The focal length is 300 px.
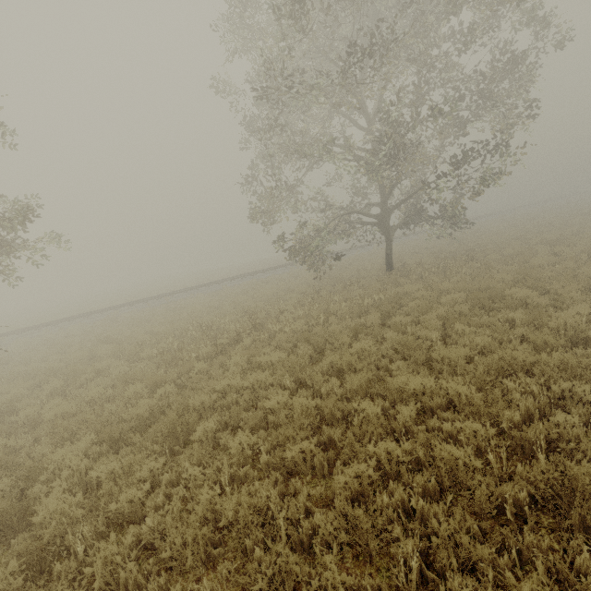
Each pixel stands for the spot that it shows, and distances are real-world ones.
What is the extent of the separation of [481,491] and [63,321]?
92.9ft

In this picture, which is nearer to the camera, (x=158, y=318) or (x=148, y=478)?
(x=148, y=478)

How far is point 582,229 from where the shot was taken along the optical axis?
1786 cm

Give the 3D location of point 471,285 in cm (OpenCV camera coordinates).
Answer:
(652, -36, 1095)

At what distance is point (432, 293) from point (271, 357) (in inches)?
252

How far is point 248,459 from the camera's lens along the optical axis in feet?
16.9

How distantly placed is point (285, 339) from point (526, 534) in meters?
7.20

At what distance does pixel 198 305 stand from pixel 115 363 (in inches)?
315

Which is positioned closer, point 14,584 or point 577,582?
point 577,582

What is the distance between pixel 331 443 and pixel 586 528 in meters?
3.18

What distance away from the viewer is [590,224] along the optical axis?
1972 cm

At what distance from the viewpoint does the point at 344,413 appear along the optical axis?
5109mm

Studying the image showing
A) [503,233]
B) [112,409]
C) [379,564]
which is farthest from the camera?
[503,233]

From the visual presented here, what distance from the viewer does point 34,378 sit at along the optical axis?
11516 millimetres

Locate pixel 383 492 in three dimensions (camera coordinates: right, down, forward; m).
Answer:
(1.11, 2.49, 3.73)

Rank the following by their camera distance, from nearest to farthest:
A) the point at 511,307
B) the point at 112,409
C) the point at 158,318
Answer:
the point at 112,409
the point at 511,307
the point at 158,318

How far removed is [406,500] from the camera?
146 inches

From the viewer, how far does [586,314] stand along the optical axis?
7223 millimetres

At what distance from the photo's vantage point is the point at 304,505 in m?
3.92

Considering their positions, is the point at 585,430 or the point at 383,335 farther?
the point at 383,335

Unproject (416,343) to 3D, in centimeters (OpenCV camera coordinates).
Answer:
(292, 115, 715)

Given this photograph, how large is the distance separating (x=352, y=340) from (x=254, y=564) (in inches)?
244
